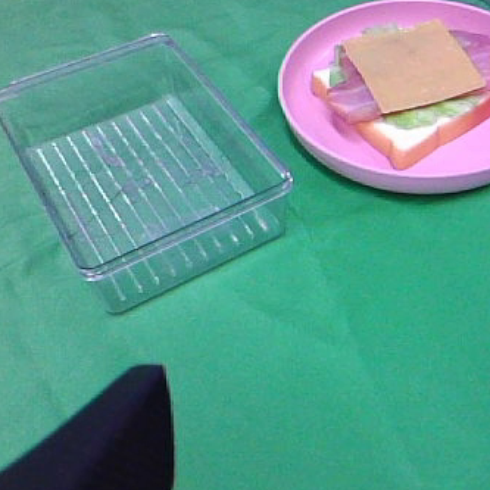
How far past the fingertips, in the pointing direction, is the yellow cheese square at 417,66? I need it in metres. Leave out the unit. 0.441
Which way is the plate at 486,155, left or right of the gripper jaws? right
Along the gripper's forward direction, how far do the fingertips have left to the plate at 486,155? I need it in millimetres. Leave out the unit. 398
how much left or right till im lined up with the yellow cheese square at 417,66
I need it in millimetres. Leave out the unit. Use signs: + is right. 58
